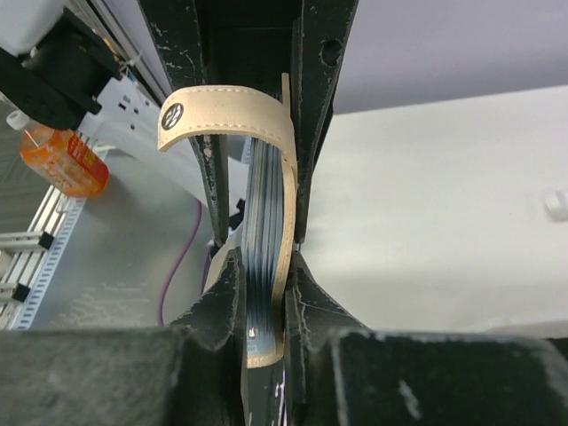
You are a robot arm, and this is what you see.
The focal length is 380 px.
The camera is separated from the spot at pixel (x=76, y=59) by 361 mm.
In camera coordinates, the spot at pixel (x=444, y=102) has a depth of 662 mm.
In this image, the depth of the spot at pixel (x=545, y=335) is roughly 437 mm.
